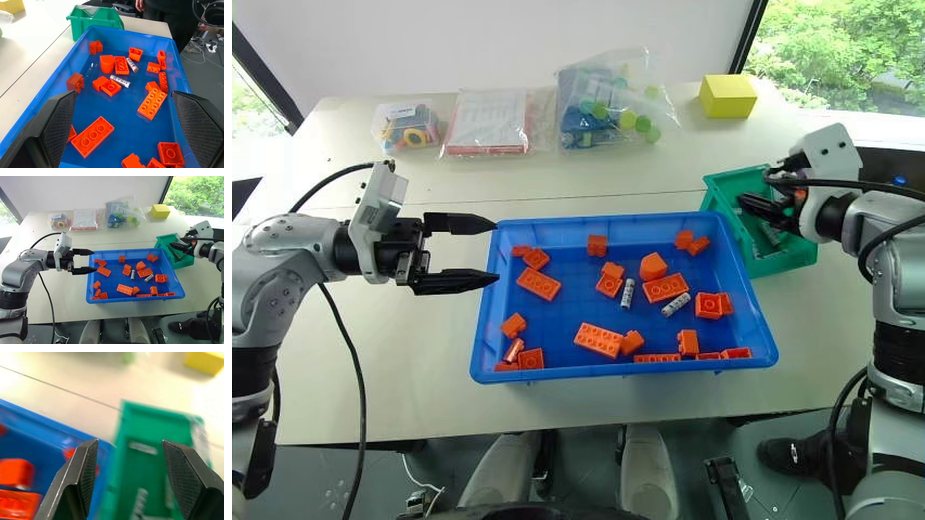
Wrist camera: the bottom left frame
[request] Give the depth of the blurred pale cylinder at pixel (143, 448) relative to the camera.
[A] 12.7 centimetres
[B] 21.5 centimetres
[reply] [B] 21.5 centimetres
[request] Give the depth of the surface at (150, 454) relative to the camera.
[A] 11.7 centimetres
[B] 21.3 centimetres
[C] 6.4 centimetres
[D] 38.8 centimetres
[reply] [B] 21.3 centimetres
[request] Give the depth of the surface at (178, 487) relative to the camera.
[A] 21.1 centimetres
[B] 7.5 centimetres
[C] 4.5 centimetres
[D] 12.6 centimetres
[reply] [B] 7.5 centimetres
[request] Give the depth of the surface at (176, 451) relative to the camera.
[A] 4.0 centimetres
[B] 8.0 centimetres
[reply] [B] 8.0 centimetres
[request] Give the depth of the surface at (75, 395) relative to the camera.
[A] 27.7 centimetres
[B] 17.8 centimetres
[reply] [A] 27.7 centimetres
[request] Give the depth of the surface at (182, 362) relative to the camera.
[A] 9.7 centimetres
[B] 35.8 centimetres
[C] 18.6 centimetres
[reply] [B] 35.8 centimetres
